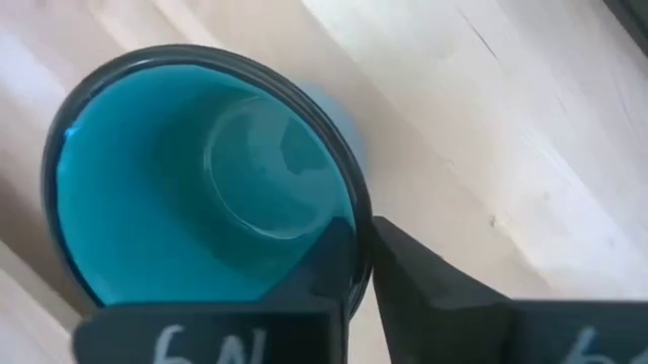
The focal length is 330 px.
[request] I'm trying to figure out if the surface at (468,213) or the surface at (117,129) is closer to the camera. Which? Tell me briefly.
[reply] The surface at (117,129) is in front.
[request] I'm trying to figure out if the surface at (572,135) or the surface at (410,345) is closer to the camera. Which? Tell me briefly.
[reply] The surface at (410,345) is in front.
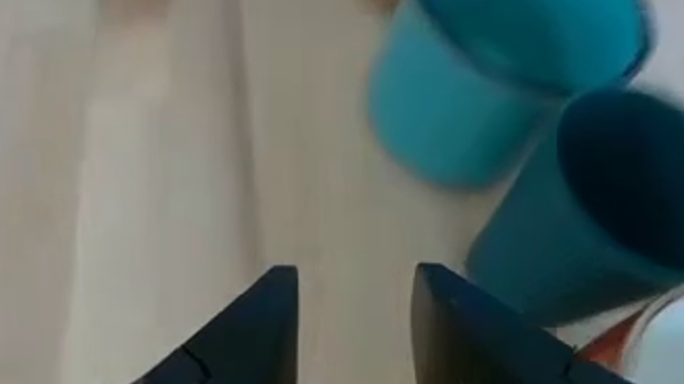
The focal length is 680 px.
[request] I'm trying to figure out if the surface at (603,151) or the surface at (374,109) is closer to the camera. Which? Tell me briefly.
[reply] The surface at (603,151) is in front.
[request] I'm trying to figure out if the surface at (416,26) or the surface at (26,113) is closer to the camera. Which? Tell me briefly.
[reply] The surface at (416,26) is in front.
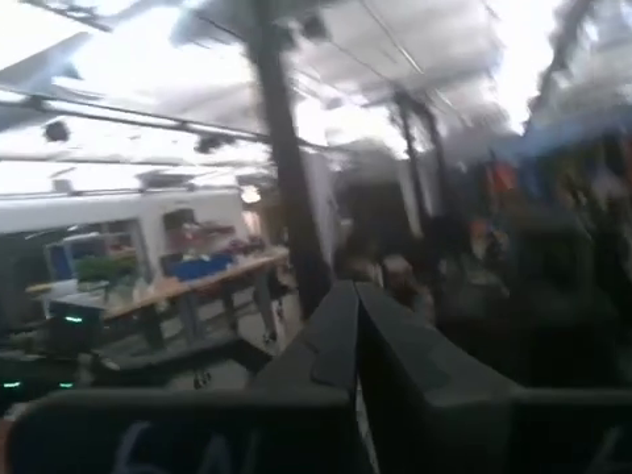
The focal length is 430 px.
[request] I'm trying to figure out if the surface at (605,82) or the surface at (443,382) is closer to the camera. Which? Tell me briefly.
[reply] The surface at (443,382) is in front.
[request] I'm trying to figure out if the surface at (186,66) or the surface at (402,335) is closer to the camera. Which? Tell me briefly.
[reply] The surface at (402,335) is in front.
